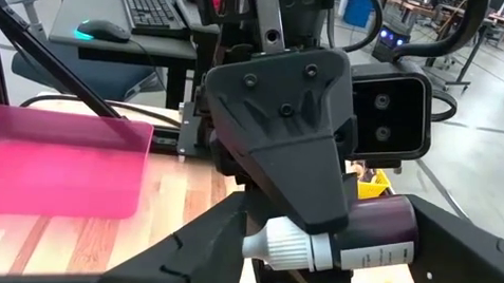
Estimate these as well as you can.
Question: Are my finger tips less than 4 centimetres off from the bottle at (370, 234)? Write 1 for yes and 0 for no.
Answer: 1

